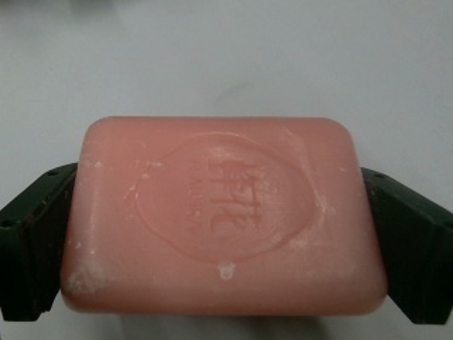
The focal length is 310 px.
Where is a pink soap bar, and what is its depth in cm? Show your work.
Location: (221, 223)
Endpoints: (71, 216), (370, 216)
Apparent span = 370 − 71 = 299 px
Physical span ≈ 7.6 cm
Depth = focal length × physical span / apparent span = 310 × 7.6 / 299 = 7.9 cm
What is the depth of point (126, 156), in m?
0.082
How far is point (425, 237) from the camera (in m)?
0.066
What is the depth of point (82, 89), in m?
0.152
